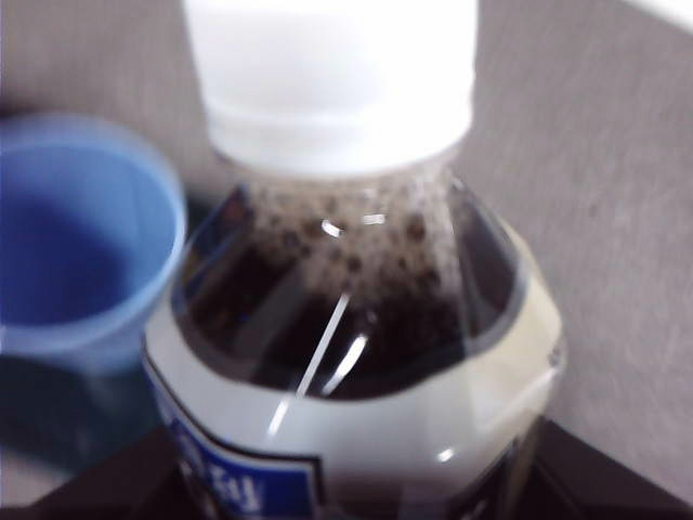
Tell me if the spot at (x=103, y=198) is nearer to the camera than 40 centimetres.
Yes
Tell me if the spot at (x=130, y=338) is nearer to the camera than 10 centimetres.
No
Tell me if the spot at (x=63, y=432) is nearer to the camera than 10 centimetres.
No
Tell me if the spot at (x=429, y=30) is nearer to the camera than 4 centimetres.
No
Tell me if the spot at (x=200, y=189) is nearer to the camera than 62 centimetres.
Yes
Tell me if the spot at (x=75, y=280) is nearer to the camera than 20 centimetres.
No
